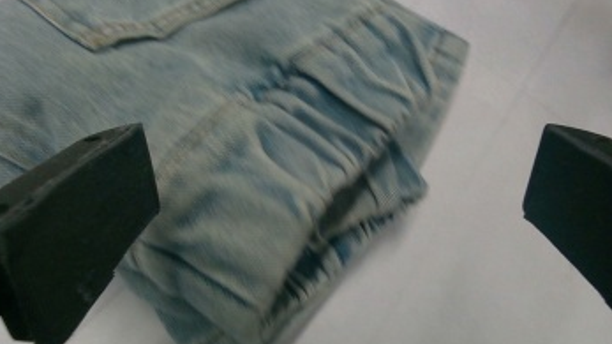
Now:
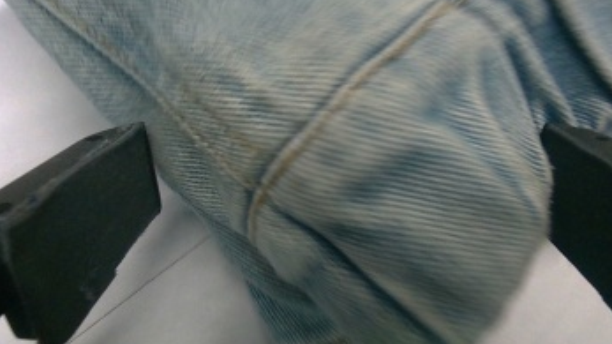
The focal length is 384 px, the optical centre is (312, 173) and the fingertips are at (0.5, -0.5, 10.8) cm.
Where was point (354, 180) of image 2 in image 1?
[179, 214]
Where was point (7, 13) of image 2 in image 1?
out of view
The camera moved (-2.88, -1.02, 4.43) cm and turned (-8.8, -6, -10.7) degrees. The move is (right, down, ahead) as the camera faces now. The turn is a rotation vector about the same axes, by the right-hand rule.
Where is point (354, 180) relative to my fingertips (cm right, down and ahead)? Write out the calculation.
In image 1: (179, 214)
Lens distortion: small
Without the rotation = (179, 214) rotated by (8.8, 6, 10.7) degrees = (223, 134)
Parallax in x = 223 - 354 = -131 px
Pixels from centre = 223 - 312 = -89 px
Depth = (focal length · move right - pixels from centre · move ahead) / parallax = (384 · (-2.88) - (-89) · 4.43) / (-131) = (-1105.92 - (-394.27)) / (-131) = -711.65 / (-131) = 5.4 cm
Right of the camera = (x - centre x) · depth / focal length = (354 - 312) · 5.4 / 384 = 0.6 cm
Down from the camera = (y - centre y) · depth / focal length = (180 - 173) · 5.4 / 384 = 0.1 cm
From the fingertips = (right, down, depth) - fingertips = (0.6, 0.1, 5.4) - (0.5, -0.5, 10.8) = (0.1, 0.6, -5.4) cm
If I closed now, would that point be between the fingertips? no
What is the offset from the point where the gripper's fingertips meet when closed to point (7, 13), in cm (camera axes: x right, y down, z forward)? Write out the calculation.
In image 1: out of view, so can't triangulate
Depth by eye ≈ 12.1 cm
Right of the camera = (x - centre x) · depth / focal length = (7 - 312) · 12.1 / 384 = -9.6 cm
Down from the camera = (y - centre y) · depth / focal length = (13 - 173) · 12.1 / 384 = -5.0 cm
From the fingertips = (right, down, depth) - fingertips = (-9.6, -5.0, 12.1) - (0.5, -0.5, 10.8) = (-10.1, -4.5, 1.3) cm
If I closed now, would that point be between the fingertips? no
